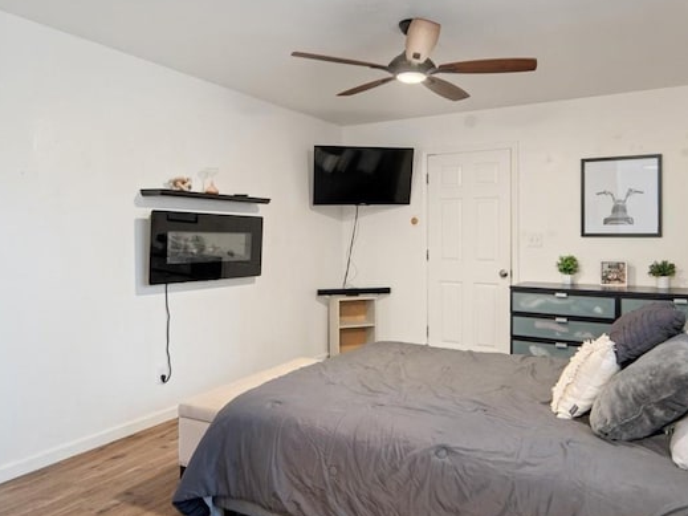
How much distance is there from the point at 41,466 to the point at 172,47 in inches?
103

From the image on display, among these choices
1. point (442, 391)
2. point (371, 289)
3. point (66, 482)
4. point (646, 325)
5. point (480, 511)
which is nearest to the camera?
point (480, 511)

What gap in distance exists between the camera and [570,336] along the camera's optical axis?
3.92 metres

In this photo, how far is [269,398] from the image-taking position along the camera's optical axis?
2224 millimetres

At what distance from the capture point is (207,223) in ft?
12.9

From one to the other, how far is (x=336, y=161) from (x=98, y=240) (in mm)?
2429

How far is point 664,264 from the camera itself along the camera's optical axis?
397 cm

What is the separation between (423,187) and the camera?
520cm

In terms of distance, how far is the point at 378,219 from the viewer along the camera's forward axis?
216 inches

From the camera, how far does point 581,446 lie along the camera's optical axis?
5.39ft

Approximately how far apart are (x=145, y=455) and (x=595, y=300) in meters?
3.30

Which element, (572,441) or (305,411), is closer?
(572,441)

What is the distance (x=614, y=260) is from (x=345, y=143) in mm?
2920

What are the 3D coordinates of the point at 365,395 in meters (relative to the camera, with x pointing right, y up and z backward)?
(0.09, -0.60, -2.23)

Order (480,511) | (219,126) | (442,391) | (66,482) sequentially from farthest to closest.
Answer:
1. (219,126)
2. (66,482)
3. (442,391)
4. (480,511)

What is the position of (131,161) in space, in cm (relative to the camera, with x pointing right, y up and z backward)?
(-141, 64, -353)

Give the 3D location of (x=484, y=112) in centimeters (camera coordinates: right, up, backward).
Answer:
(133, 137, -485)

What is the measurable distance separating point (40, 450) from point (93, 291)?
3.11 ft

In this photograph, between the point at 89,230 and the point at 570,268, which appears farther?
the point at 570,268

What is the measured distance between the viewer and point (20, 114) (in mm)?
2950

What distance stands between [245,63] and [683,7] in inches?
103

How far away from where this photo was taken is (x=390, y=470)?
1.78 m

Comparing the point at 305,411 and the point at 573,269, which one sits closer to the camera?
the point at 305,411
